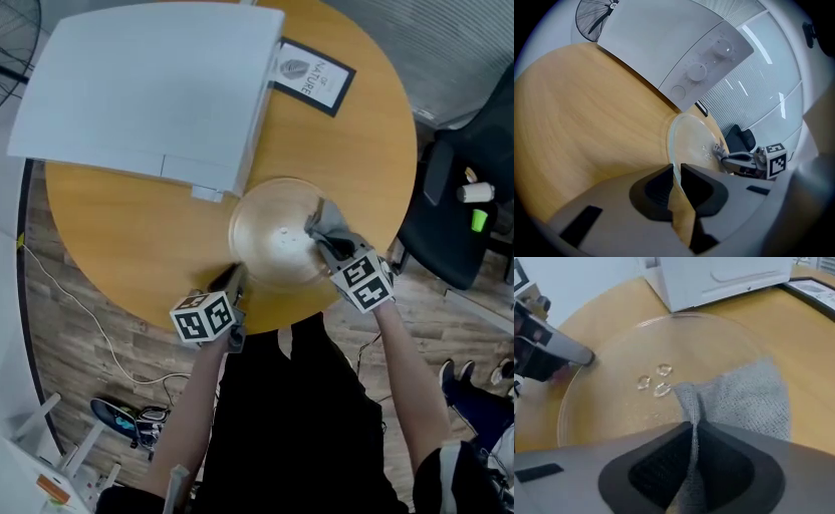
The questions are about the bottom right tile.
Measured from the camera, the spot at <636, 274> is 1200 mm away.
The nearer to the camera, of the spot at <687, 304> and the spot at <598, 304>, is the spot at <687, 304>.
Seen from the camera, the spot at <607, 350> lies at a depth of 227 mm.
